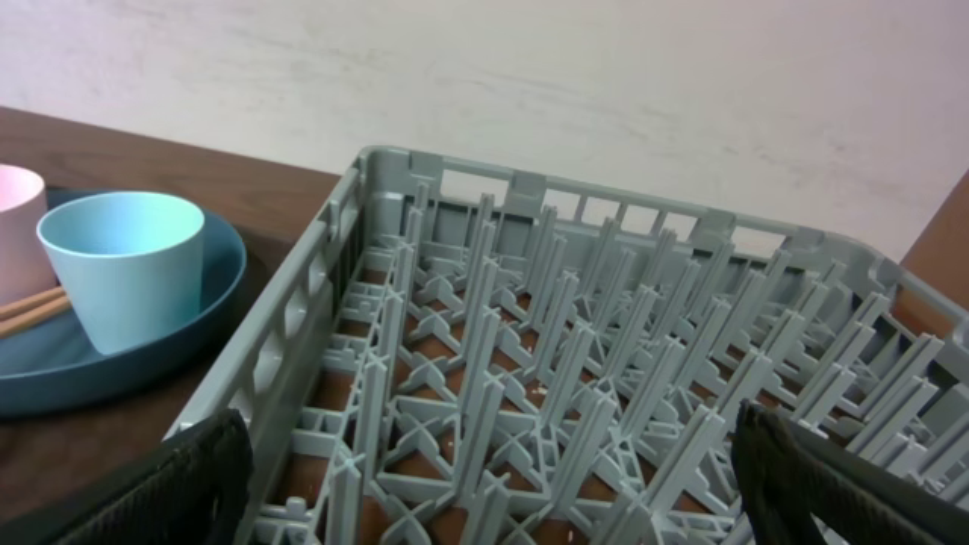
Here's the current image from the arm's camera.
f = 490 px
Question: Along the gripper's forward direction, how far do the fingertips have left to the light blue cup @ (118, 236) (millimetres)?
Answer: 200 millimetres

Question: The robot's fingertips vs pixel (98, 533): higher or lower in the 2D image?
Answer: higher

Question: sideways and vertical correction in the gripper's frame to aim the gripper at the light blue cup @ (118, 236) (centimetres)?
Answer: 21.8 centimetres to the left; 3.2 centimetres down

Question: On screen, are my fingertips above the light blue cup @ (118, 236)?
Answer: no

